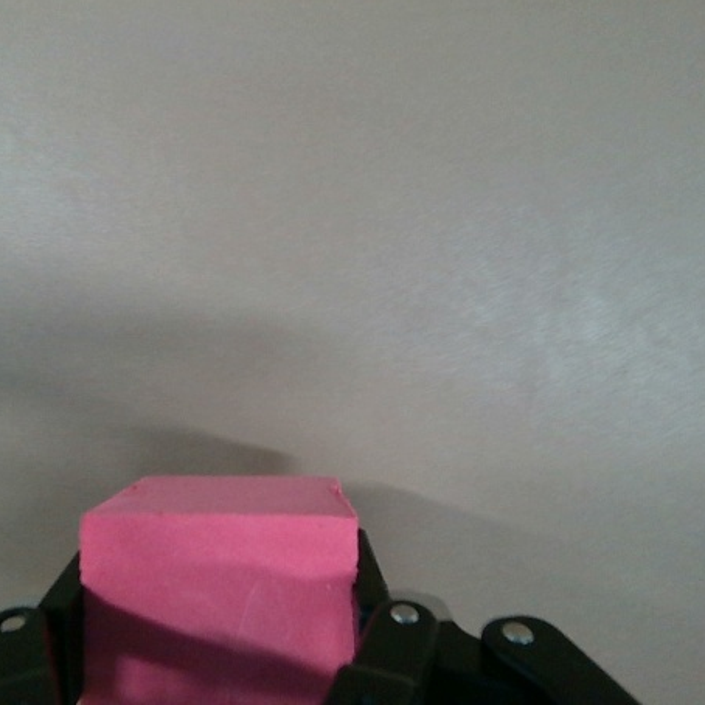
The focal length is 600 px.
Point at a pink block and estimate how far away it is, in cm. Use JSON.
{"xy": [218, 579], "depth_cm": 12.4}
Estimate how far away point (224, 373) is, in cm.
21.8
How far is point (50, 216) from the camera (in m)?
0.23
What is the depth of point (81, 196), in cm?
22.4
